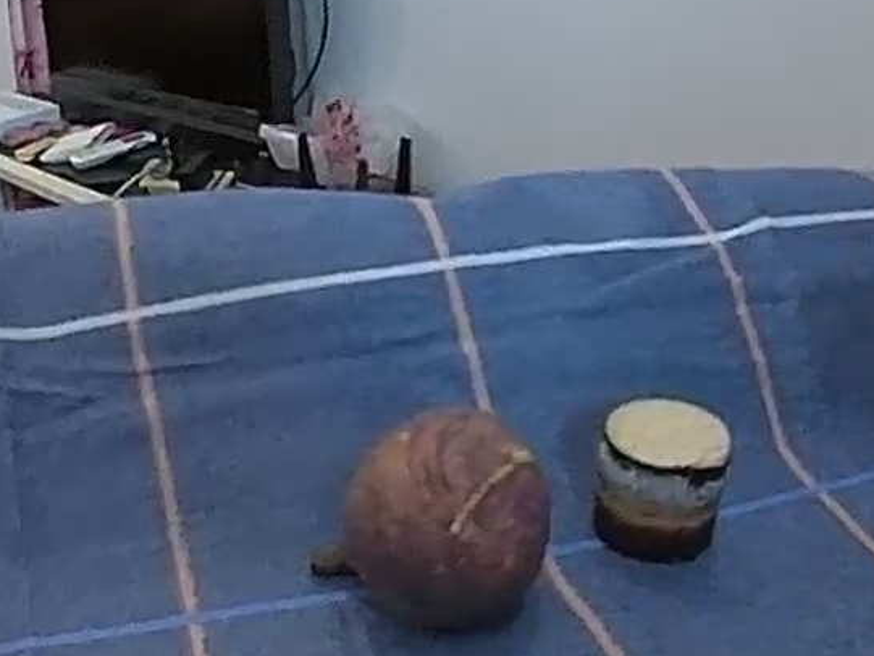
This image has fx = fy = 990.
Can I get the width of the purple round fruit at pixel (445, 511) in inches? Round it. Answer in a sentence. The real width of the purple round fruit at pixel (445, 511) is roughly 2 inches.
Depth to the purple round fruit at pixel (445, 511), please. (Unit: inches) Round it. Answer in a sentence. In camera coordinates, the purple round fruit at pixel (445, 511) has a depth of 8 inches.
